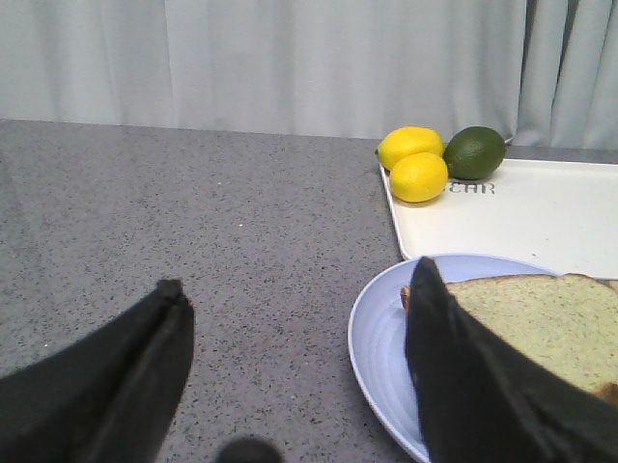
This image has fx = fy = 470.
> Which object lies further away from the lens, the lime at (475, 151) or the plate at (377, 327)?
The lime.
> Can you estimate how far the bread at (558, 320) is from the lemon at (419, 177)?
247 mm.
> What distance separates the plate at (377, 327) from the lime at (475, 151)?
304 mm.
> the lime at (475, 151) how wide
71 mm.
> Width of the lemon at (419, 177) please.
64 mm.
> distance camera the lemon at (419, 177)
526 mm.
